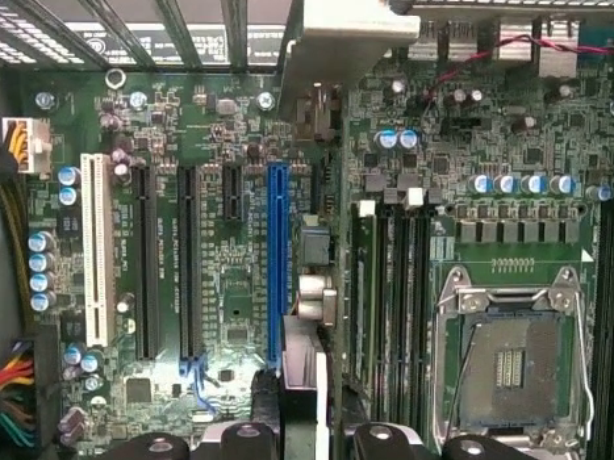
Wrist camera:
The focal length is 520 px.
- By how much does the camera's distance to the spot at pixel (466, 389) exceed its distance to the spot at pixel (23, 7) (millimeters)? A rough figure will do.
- 111 millimetres.
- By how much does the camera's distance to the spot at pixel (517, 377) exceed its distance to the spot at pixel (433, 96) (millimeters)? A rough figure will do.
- 36 millimetres.
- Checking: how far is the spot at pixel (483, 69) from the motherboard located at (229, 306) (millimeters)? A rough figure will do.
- roughly 161 millimetres
